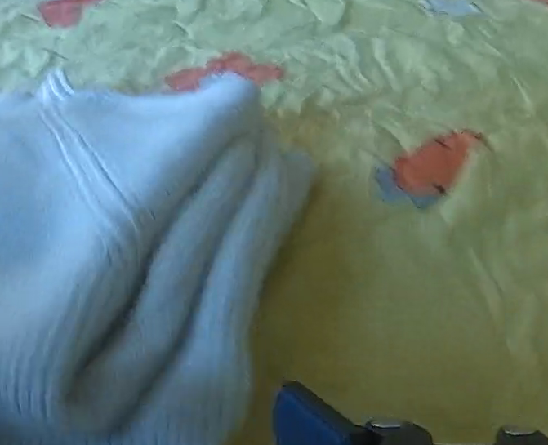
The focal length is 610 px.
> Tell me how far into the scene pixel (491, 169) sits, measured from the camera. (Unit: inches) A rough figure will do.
roughly 14 in
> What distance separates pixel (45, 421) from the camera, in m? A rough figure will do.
roughly 0.18 m
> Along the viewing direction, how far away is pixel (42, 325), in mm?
roughly 192 mm
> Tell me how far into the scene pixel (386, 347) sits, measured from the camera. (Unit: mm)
roughly 263 mm
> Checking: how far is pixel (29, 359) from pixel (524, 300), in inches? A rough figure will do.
roughly 9 in
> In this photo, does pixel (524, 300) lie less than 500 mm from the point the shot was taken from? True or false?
true
